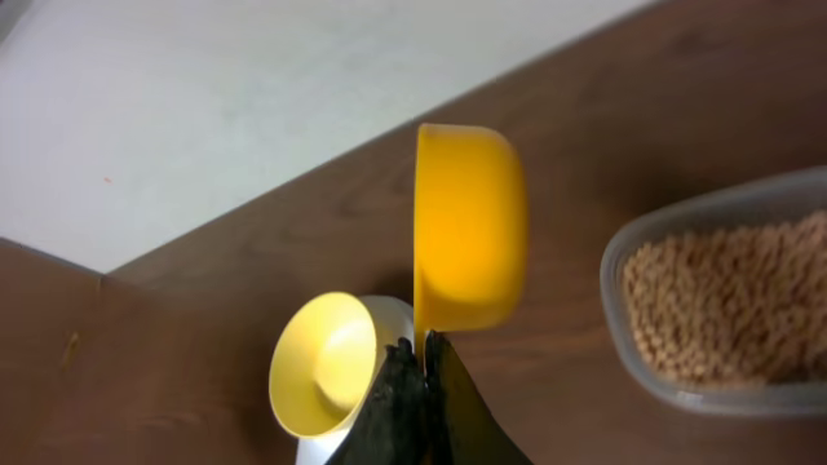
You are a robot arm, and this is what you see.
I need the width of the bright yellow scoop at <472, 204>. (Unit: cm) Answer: 2.8
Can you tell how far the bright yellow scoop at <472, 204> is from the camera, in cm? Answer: 10.2
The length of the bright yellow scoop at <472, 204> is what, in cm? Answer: 5.4
